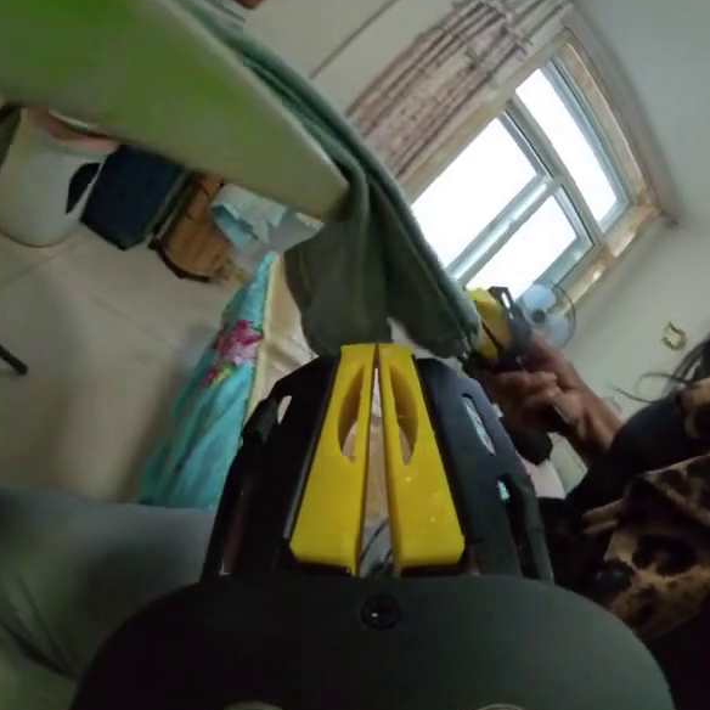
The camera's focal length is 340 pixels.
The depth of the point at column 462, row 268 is 108.7 in.
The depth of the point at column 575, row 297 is 106.6 in.
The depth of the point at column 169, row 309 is 58.5 in.
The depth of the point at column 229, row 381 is 24.7 in.
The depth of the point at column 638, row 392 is 81.7 in.
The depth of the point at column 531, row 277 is 114.3 in.
